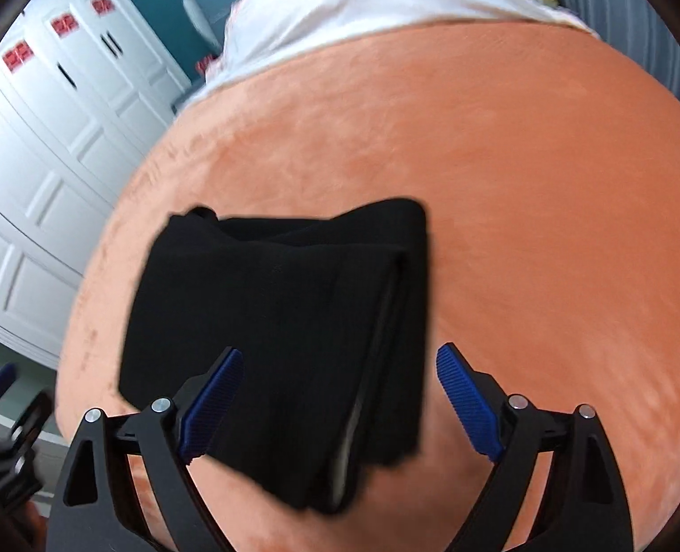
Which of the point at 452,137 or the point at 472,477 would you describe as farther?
the point at 452,137

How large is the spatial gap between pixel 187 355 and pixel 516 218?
0.290m

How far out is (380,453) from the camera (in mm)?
130

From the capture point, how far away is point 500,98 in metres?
0.271

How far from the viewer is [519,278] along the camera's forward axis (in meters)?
0.171

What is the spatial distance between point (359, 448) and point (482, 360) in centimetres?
9.5

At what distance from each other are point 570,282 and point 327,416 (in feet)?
0.636

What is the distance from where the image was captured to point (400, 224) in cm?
18.7

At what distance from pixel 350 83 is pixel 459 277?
42.5 centimetres

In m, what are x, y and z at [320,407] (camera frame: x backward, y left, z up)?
(-0.137, 0.010, -0.072)

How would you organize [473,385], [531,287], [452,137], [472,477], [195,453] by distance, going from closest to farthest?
[195,453] < [473,385] < [472,477] < [531,287] < [452,137]

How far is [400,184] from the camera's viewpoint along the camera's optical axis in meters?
0.251

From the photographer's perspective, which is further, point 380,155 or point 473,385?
point 380,155

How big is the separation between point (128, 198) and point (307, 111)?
567 millimetres

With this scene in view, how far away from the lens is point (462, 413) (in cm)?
8.4

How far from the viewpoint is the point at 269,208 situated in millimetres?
302

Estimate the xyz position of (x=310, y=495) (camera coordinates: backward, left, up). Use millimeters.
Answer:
(-119, 17, -126)

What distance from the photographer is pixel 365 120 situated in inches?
12.93

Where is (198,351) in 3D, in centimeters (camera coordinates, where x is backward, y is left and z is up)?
(-18.4, 10.8, -5.8)

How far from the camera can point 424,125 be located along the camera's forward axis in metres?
0.285

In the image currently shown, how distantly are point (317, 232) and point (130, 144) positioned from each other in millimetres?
1643

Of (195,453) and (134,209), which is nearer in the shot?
(195,453)

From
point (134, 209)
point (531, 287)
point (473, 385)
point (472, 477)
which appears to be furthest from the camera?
point (134, 209)
